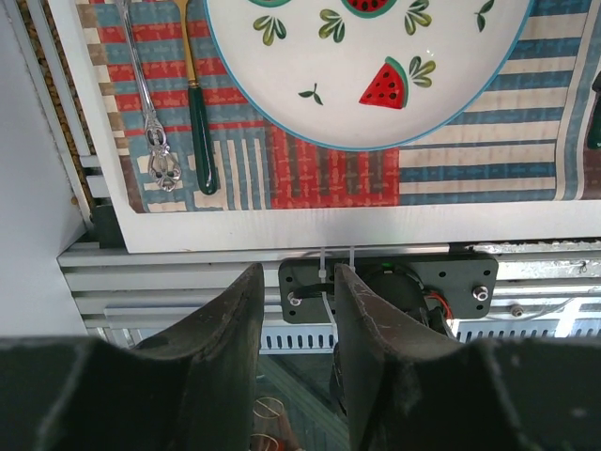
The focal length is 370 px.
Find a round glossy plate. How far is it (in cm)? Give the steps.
Pixel: (349, 74)
Edge pixels: (232, 75), (495, 75)
Apparent span = 495 - 232 = 263 px
Real span ≈ 17.8 cm
Distance from the camera = focal length × real span / apparent span = 370 × 17.8 / 263 = 25.0 cm
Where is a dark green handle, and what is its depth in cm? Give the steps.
Pixel: (201, 136)
Edge pixels: (194, 87), (209, 194)
Apparent span = √((209 - 194)² + (194 - 87)²) = 108 px
Real span ≈ 8.2 cm
Distance from the camera = focal length × real span / apparent span = 370 × 8.2 / 108 = 28.1 cm
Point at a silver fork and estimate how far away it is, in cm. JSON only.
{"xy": [163, 166], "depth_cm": 29.8}
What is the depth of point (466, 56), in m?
0.249
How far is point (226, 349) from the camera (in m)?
0.075
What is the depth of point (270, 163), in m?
0.297
